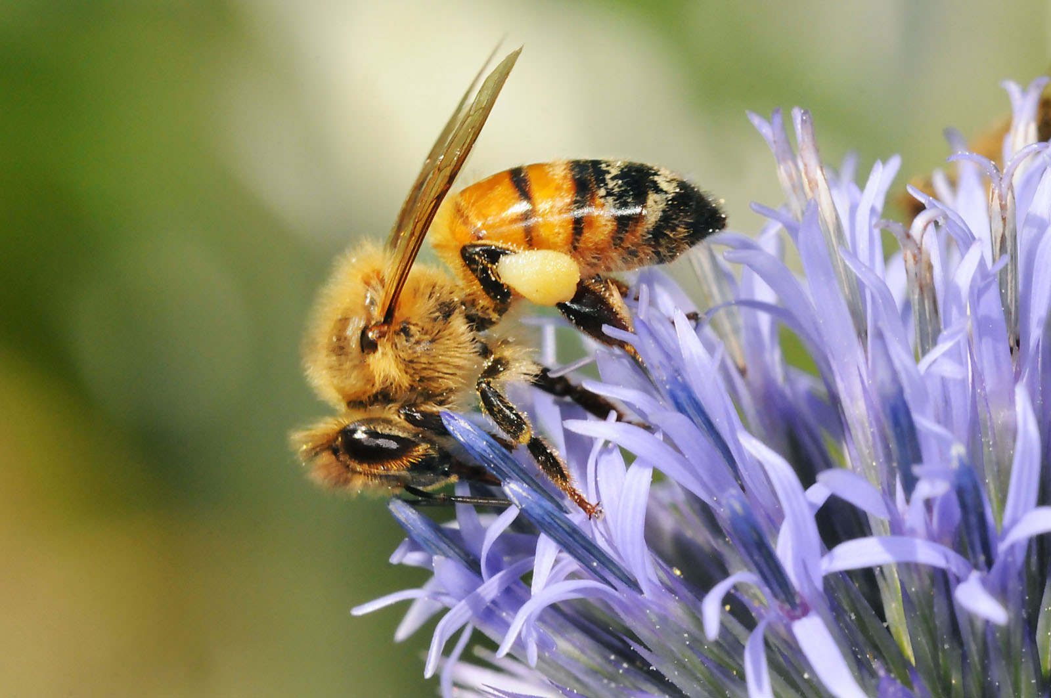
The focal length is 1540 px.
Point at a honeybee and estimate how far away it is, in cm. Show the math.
Location: (456, 316)
Opposite edges: (311, 471), (626, 162)
Size in pixels = √((626 − 311)² + (471 − 162)²) = 441 px
Physical size ≈ 1.0 cm
Depth = focal length × physical size ÷ size in pixels = 1540 × 1.0 ÷ 441 = 3.5 cm
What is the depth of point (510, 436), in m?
0.035
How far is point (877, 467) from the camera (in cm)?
3.2
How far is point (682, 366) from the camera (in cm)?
3.3
